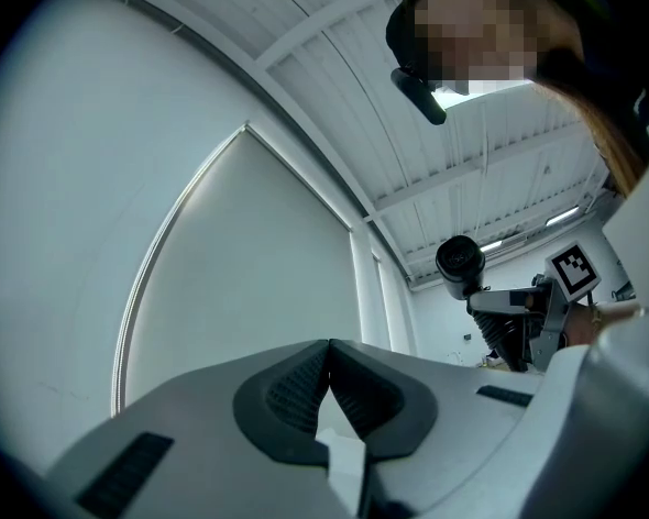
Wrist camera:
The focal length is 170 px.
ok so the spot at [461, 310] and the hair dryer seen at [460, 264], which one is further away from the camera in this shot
The spot at [461, 310].
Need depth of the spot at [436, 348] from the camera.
4.02 m.
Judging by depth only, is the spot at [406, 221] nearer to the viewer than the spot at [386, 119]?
No.
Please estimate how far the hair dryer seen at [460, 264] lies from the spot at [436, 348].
5.62 m.
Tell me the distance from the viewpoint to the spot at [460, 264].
0.19 m.
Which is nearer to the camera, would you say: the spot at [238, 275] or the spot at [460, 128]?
The spot at [238, 275].
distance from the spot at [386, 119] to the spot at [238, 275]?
1.89 m.
